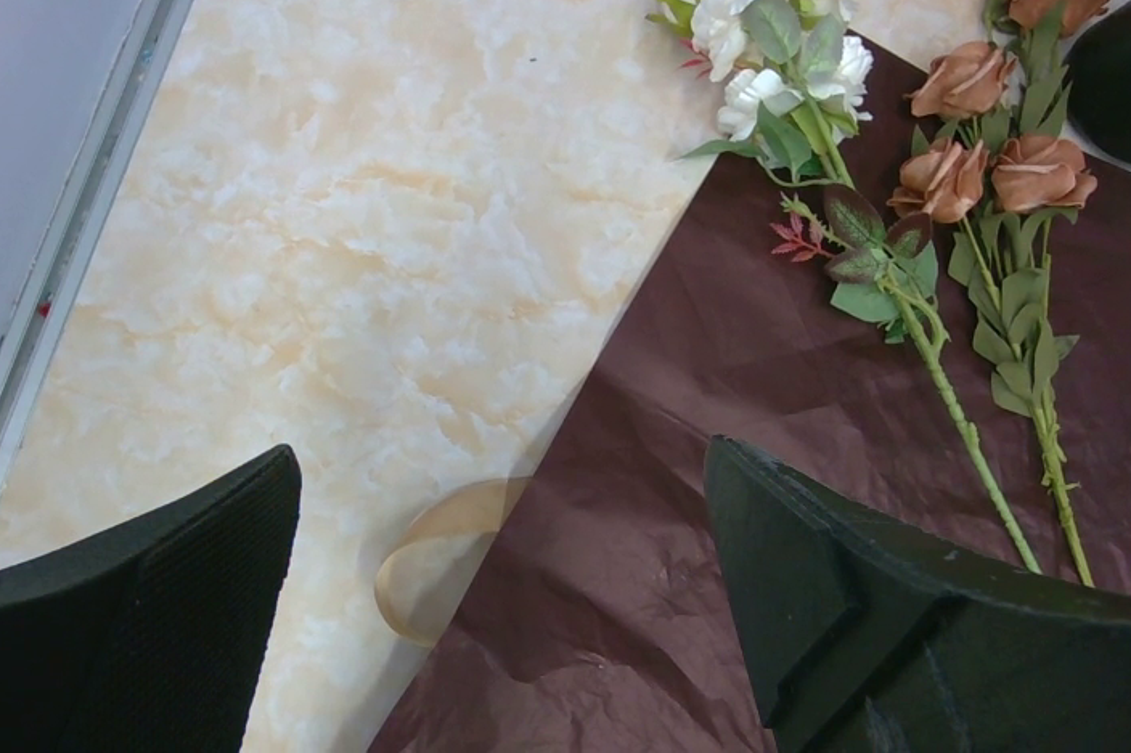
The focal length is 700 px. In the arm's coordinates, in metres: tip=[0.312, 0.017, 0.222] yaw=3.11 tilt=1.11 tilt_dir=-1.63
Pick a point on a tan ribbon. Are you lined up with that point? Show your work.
Tan ribbon: pixel (473, 511)
Where the gripper would land, going straight down: (488, 504)
Offset right in the image ≈ -0.008 m
Offset up in the image ≈ -0.003 m
Image right, in the arm's axes = (cos(yaw), sin(yaw)) = (cos(3.11), sin(3.11)) = (-1.000, 0.032)
Image up, in the arm's axes = (-sin(yaw), cos(yaw)) = (-0.032, -1.000)
Move = offset right × image right + offset up × image up = -0.008 × (-1.000, 0.032) + (-0.003) × (-0.032, -1.000) = (0.008, 0.003) m
New position = tip + move = (0.312, 0.017) + (0.008, 0.003) = (0.320, 0.020) m
Distance to move = √(0.008² + 0.003²) = 0.009 m
Lined up (within 0.02 m)? 0.009 < 0.02, so yes
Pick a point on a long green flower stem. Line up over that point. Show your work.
Long green flower stem: pixel (1046, 415)
Where the gripper would land, going straight down: (488, 504)
Offset right in the image ≈ 0.291 m
Offset up in the image ≈ 0.045 m
Image right, in the arm's axes = (cos(yaw), sin(yaw)) = (cos(3.11), sin(3.11)) = (-1.000, 0.032)
Image up, in the arm's axes = (-sin(yaw), cos(yaw)) = (-0.032, -1.000)
Move = offset right × image right + offset up × image up = 0.291 × (-1.000, 0.032) + 0.045 × (-0.032, -1.000) = (-0.292, -0.036) m
New position = tip + move = (0.312, 0.017) + (-0.292, -0.036) = (0.020, -0.019) m
Distance to move = √((-0.292)² + (-0.036)²) = 0.294 m
Lined up before moving (within 0.02 m)? 0.294 ≥ 0.02, so no
